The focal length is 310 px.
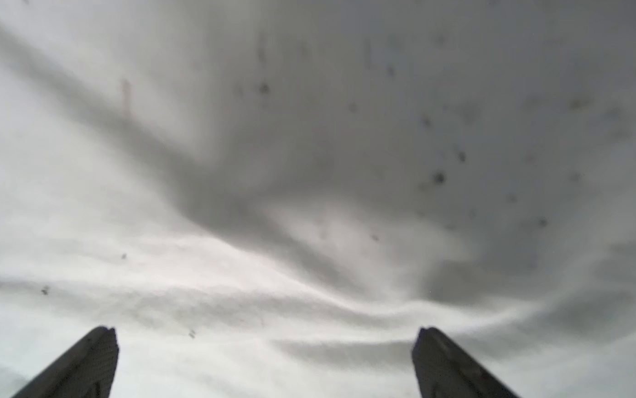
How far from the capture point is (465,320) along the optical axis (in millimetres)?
131

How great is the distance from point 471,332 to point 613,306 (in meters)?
0.044

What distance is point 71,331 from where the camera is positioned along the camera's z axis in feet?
0.486

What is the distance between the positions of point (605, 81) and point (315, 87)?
0.255 feet

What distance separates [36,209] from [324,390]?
0.151 metres

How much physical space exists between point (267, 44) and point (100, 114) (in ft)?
0.218

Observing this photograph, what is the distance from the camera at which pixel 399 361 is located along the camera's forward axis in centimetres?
14.2

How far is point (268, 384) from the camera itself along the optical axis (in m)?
0.153

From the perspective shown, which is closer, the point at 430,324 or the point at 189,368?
the point at 430,324

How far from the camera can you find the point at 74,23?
3.40 inches

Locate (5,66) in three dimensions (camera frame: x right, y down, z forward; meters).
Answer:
(-0.115, -0.046, 0.092)

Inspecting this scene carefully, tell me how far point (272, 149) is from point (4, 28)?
103mm

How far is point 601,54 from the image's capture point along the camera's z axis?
92 millimetres

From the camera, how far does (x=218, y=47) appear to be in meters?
0.091

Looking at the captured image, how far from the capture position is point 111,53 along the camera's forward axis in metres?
0.091

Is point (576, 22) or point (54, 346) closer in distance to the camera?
point (576, 22)

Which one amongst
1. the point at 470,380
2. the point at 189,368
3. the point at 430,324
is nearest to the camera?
the point at 470,380

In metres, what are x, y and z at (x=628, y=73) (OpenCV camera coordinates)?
(0.081, -0.032, 0.094)

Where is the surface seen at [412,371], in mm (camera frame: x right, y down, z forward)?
(37, 66, 143)

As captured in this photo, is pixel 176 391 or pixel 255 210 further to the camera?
pixel 176 391

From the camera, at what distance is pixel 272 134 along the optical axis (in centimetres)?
10.3

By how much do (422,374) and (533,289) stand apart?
0.170 ft

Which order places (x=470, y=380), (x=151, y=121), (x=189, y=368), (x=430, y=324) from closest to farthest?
1. (x=470, y=380)
2. (x=151, y=121)
3. (x=430, y=324)
4. (x=189, y=368)
